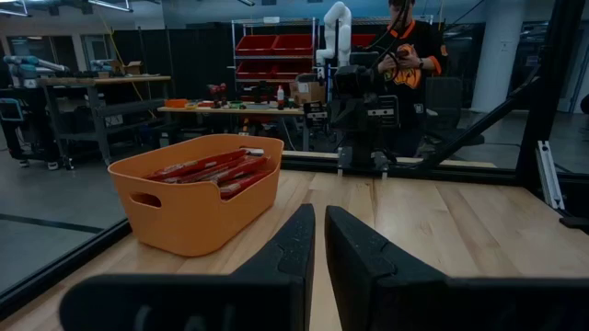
Would the NumPy slice img[:, img.shape[1] // 2:] include the orange basket at (185, 222)?
A: yes B: no
Answer:
B
If you cut the photo in half but wanted to keep the orange basket at (185, 222), which half would you throw away, left or right?
A: left B: right
Answer:
B
